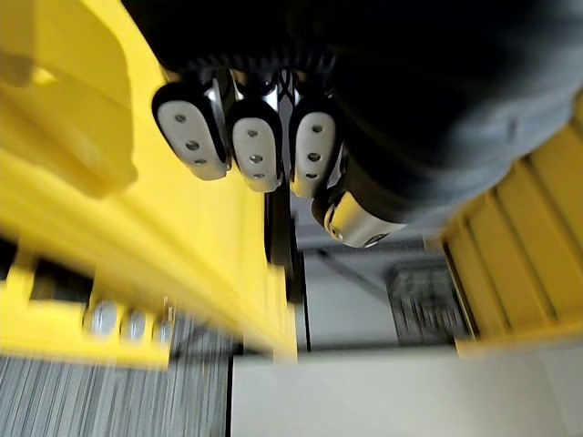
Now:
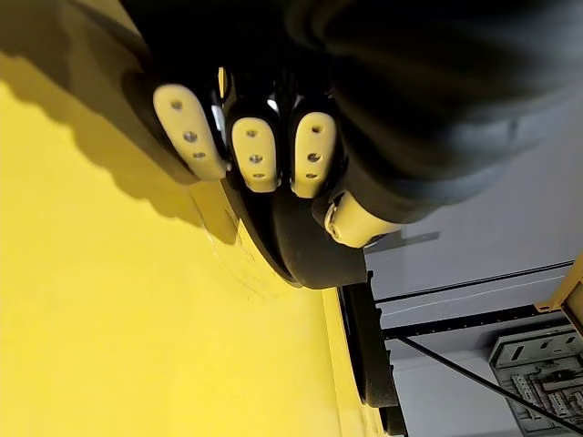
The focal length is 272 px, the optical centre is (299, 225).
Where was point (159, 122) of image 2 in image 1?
on the gripper
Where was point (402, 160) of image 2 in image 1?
on the gripper
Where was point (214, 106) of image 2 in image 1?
on the gripper
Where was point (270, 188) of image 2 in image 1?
on the gripper
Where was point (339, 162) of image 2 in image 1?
on the gripper
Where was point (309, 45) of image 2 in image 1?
on the gripper
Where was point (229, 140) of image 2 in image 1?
on the gripper
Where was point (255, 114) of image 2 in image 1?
on the gripper
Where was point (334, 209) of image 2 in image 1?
on the gripper
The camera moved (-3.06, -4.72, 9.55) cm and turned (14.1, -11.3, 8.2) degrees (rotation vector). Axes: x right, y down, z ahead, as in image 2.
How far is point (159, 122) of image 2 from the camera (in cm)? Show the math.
Same point in image 1: it moves with the camera, so can't triangulate
Depth ≈ 8.3 cm
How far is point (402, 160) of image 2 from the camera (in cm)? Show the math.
Same point in image 1: it moves with the camera, so can't triangulate
Depth ≈ 6.2 cm
